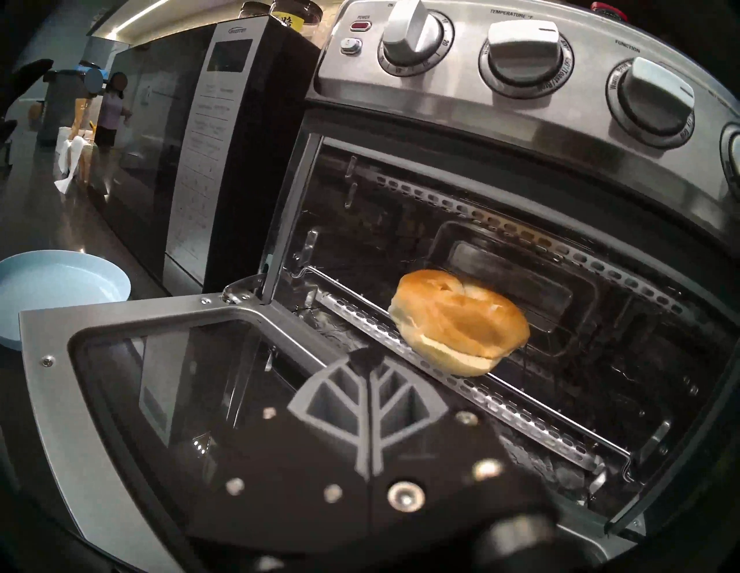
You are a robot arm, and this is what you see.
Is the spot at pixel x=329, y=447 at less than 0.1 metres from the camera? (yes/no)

Yes

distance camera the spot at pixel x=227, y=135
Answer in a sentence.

From the viewpoint of this photo, the spot at pixel x=227, y=135 is 0.22 metres away.

